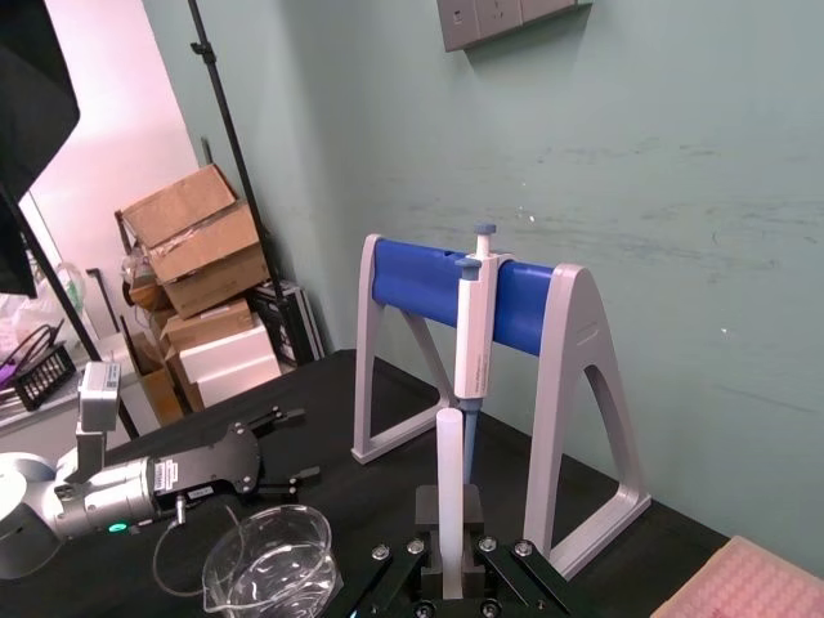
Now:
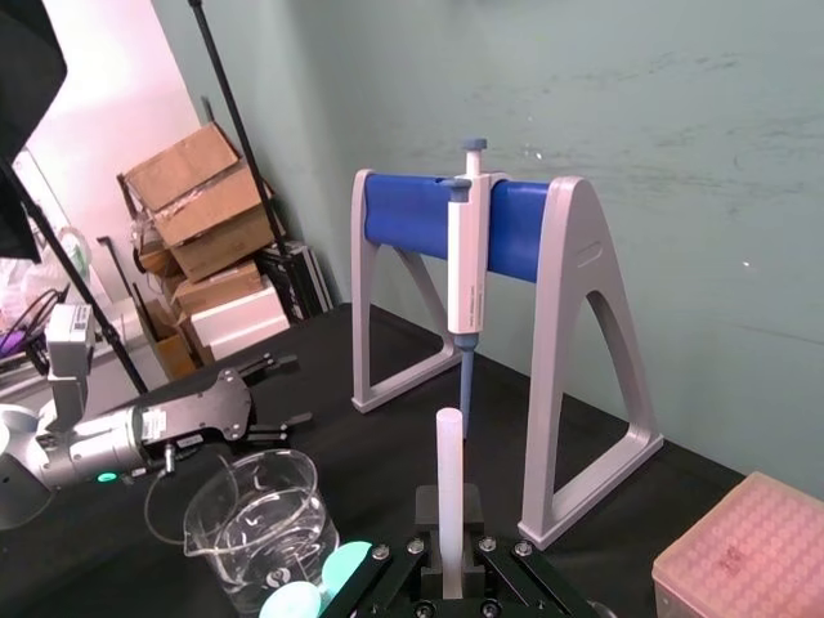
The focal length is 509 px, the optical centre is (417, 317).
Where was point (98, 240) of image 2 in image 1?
[87, 271]
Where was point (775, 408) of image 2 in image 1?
[753, 466]
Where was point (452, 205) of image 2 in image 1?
[463, 282]
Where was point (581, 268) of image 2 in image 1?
[580, 345]
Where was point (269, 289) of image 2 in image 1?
[259, 327]
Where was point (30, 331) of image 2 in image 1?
[20, 367]
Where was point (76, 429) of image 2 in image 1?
[92, 480]
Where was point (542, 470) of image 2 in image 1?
[541, 530]
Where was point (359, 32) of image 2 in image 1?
[363, 93]
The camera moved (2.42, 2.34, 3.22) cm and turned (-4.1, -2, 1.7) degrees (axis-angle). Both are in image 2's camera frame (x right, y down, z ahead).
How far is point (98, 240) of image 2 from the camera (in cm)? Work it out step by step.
In image 1: (87, 271)
Lens distortion: small
With the camera's turn undone = (87, 271) rotated by (4.1, 2, -1.7) degrees = (107, 245)
Shift in x = 107 - 98 = 9 px, too small to triangulate
Estimated depth ≈ 233.0 cm
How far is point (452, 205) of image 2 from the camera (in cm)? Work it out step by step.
In image 1: (463, 282)
Lens distortion: small
With the camera's turn undone = (463, 282) rotated by (4.1, 2, -1.7) degrees = (480, 243)
Shift in y = 243 - 205 = 38 px
Pixels from centre = 243 - 317 = -74 px
Depth = (focal length * move down - pixels from centre * move ahead) / shift = (509 * 2.34 - (-74) * 3.22) / 38 = (1191.06 - (-238.28)) / 38 = 1429.34 / 38 = 37.6 cm
